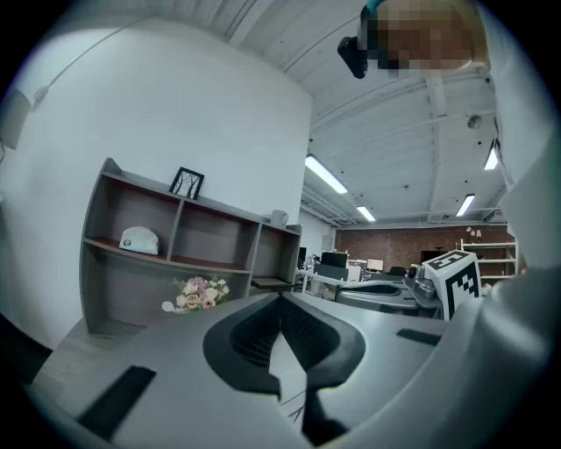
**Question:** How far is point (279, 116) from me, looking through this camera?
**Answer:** I'd estimate 83.6 centimetres.

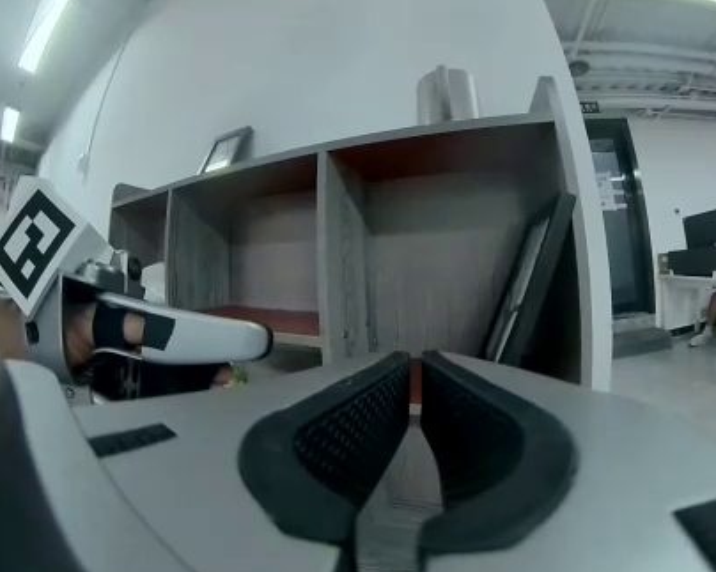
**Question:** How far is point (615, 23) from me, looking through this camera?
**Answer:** I'd estimate 78.0 centimetres.

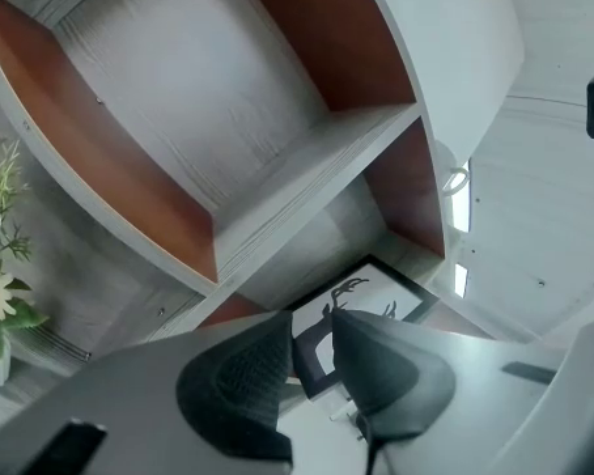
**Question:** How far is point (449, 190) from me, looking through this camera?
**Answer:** I'd estimate 21.5 centimetres.

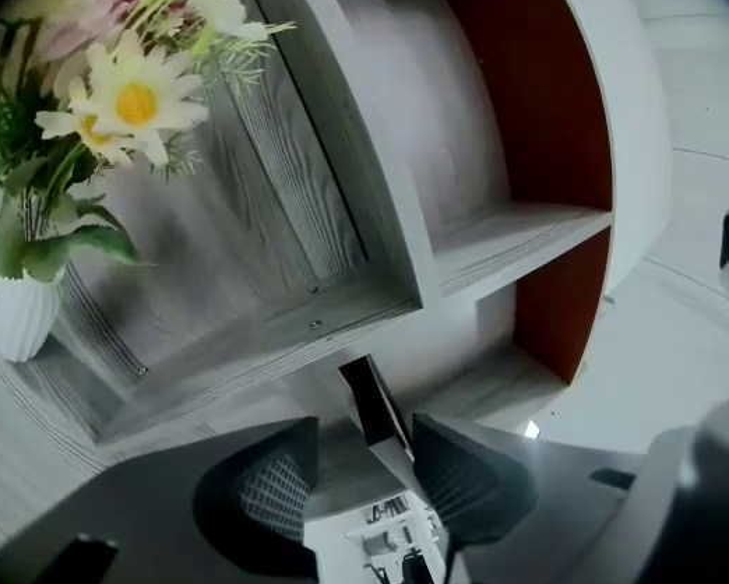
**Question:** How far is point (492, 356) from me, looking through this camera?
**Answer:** I'd estimate 32.8 centimetres.

